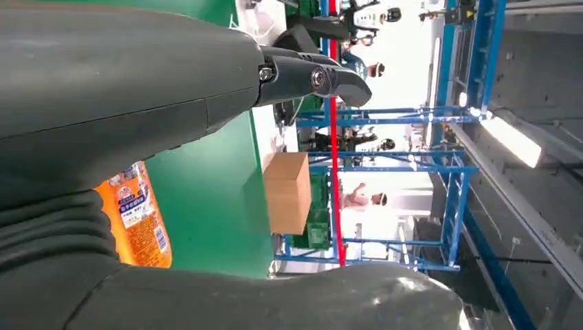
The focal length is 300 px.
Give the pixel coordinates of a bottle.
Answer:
(137, 220)

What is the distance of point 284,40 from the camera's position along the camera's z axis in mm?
1022
